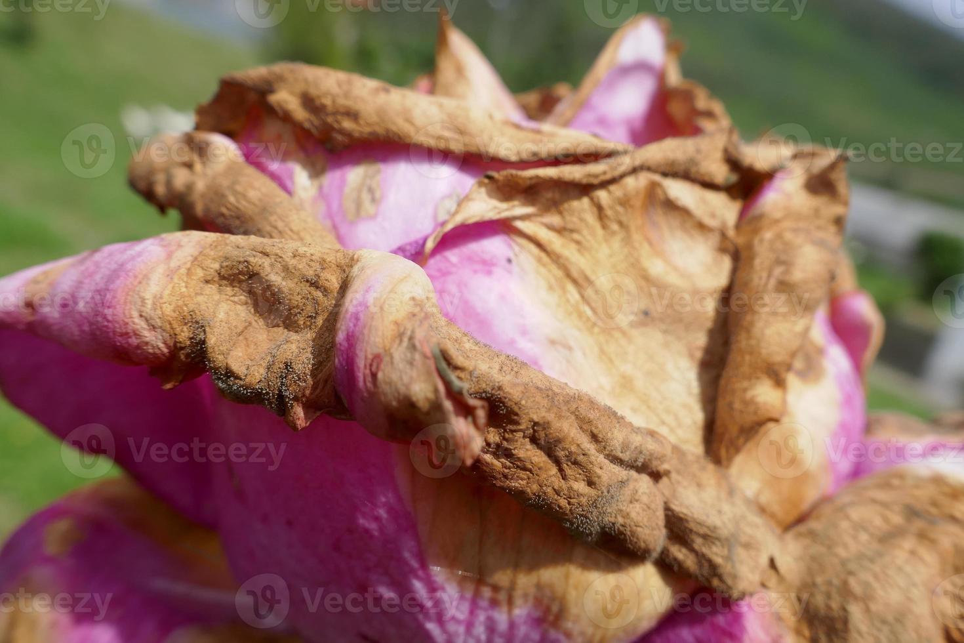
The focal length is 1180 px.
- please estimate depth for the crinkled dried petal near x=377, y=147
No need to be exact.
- The crinkled dried petal near x=377, y=147 sits about 9 cm away.
